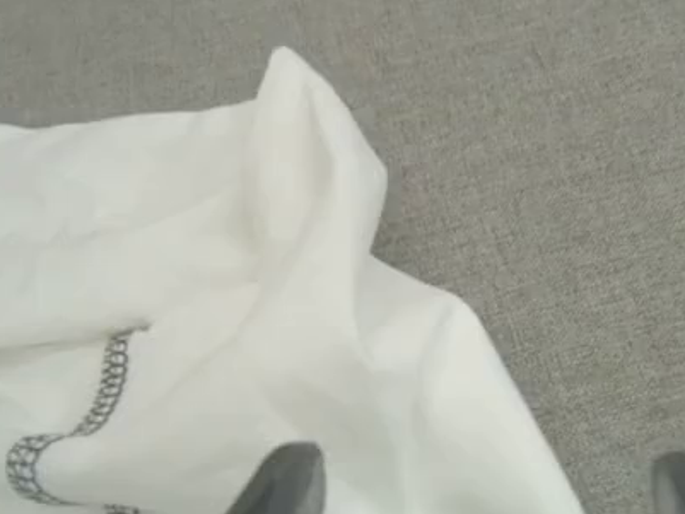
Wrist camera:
more distant: the spot at pixel (680, 410) or the spot at pixel (364, 72): The spot at pixel (364, 72)
more distant: the spot at pixel (581, 116) or the spot at pixel (403, 26): The spot at pixel (403, 26)
more distant: the spot at pixel (93, 374) or the spot at pixel (93, 82): The spot at pixel (93, 82)
the spot at pixel (566, 472) observed depth: 153 mm
spatial distance the spot at pixel (566, 472) to the spot at pixel (93, 82): 170 mm
